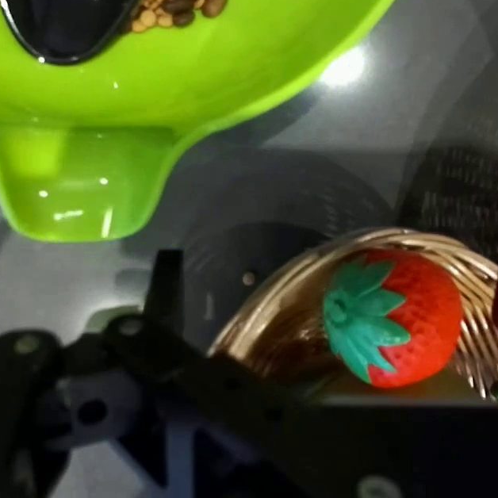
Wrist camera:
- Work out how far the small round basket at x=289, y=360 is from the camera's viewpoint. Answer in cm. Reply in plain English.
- It's 23.8 cm away.
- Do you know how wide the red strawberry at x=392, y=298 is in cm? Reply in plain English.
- Something like 4.3 cm.
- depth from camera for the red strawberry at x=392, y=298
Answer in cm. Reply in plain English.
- 17.9 cm from the camera.
